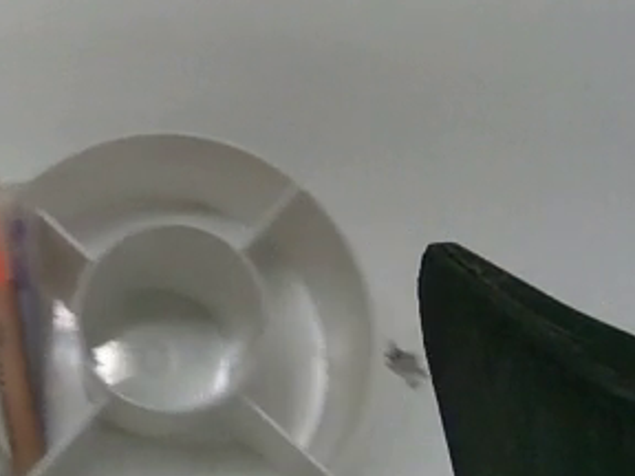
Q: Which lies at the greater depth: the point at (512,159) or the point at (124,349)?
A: the point at (512,159)
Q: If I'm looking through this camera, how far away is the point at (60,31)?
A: 41.8cm
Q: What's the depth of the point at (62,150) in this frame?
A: 40.1cm
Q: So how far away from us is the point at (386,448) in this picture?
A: 39.4cm
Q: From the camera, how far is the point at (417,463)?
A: 39.6cm
